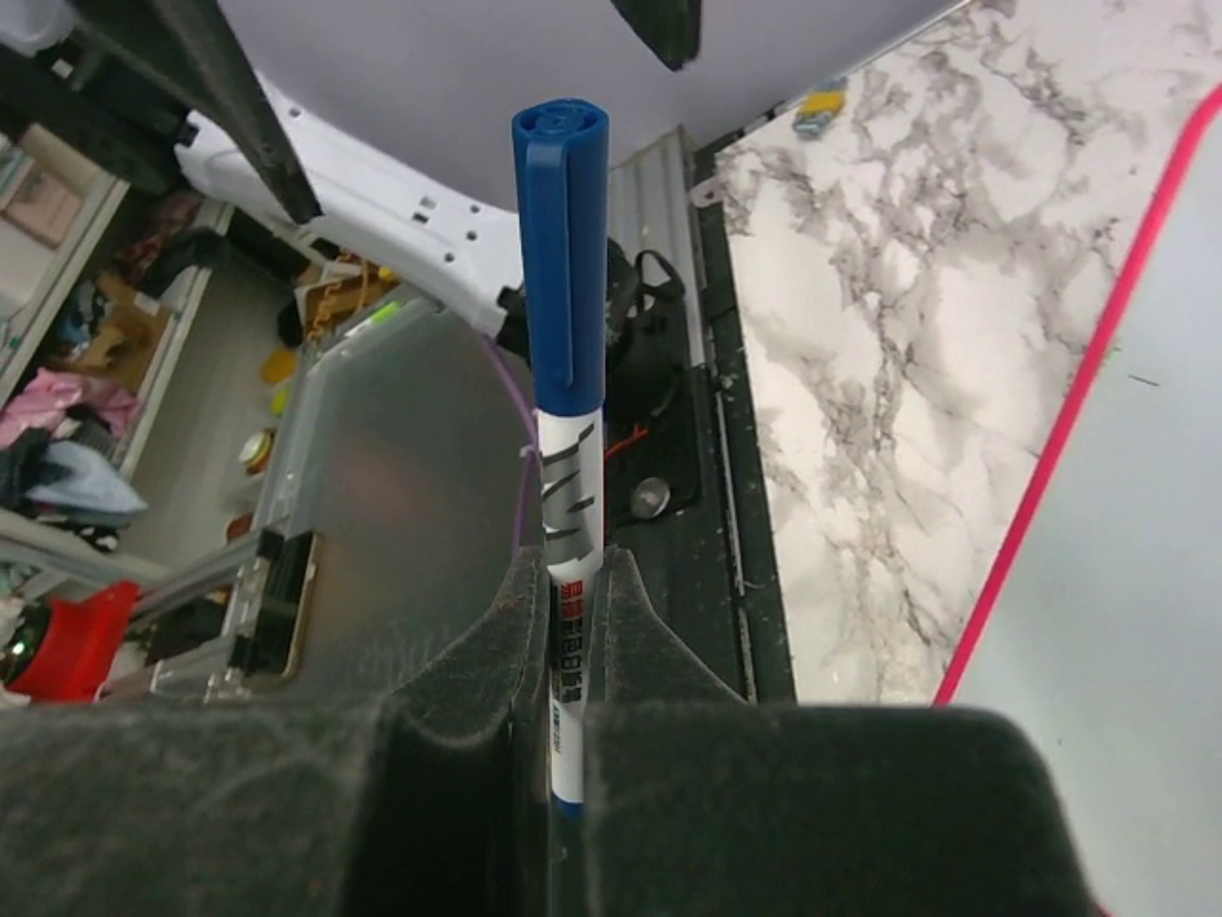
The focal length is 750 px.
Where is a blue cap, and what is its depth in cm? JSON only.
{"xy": [558, 134], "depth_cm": 9.0}
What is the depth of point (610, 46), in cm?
61.9
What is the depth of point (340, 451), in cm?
79.8
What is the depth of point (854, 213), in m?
0.515
